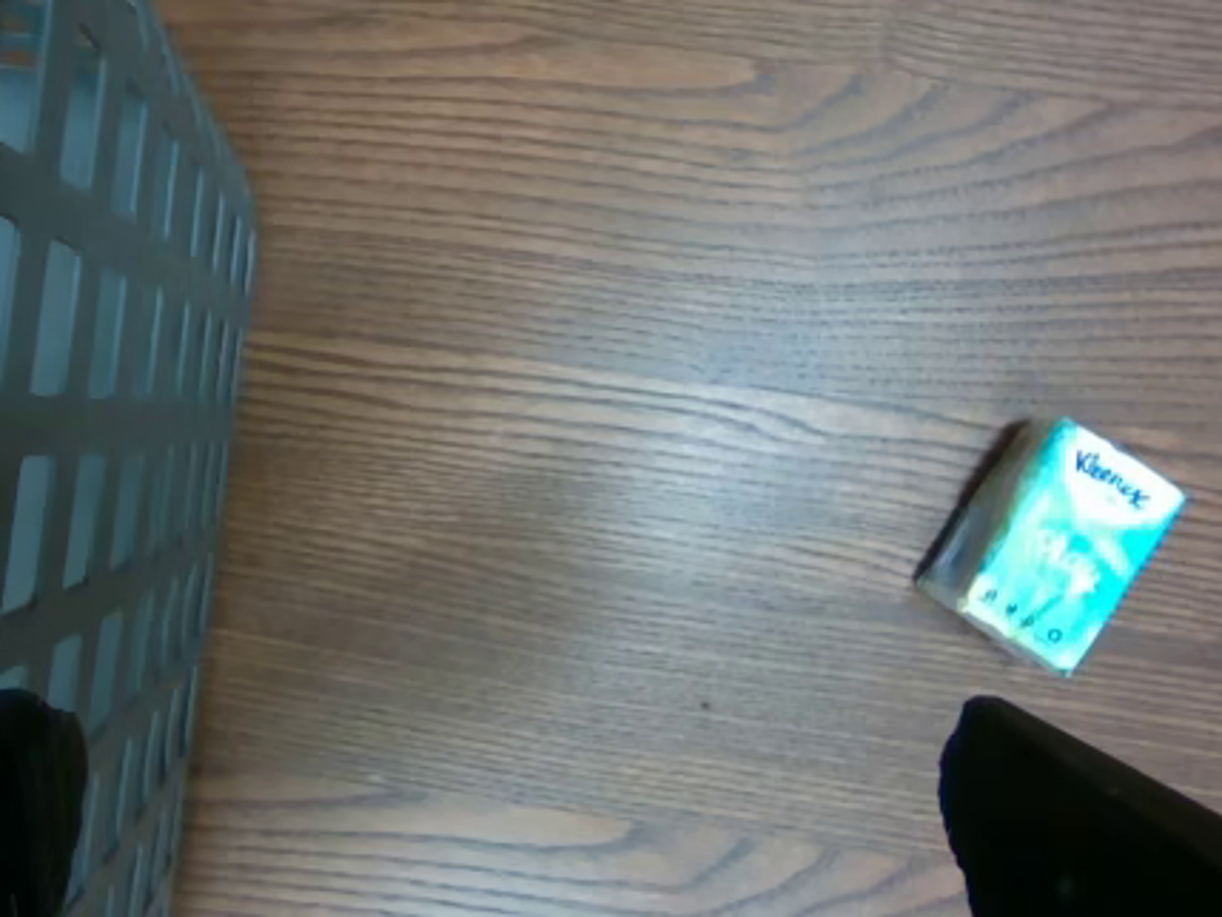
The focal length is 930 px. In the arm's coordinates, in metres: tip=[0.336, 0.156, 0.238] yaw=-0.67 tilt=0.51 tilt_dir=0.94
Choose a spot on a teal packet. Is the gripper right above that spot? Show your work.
Teal packet: pixel (1066, 516)
Spot straight below the gripper: (517, 533)
Error right in the picture ≈ 0.183 m
Error up in the picture ≈ 0.009 m
Picture right, in the arm's axes = (cos(yaw), sin(yaw)) = (cos(-0.67), sin(-0.67)) = (0.784, -0.621)
Picture up, in the arm's axes = (-sin(yaw), cos(yaw)) = (0.621, 0.784)
Move = error right · picture right + error up · picture up = 0.183 · (0.784, -0.621) + 0.009 · (0.621, 0.784) = (0.149, -0.107) m
Target = tip + move = (0.336, 0.156) + (0.149, -0.107) = (0.485, 0.049) m
Distance to move = √(0.149² + (-0.107)²) = 0.183 m
Lined up (within 0.02 m)? 0.183 ≥ 0.02, so no
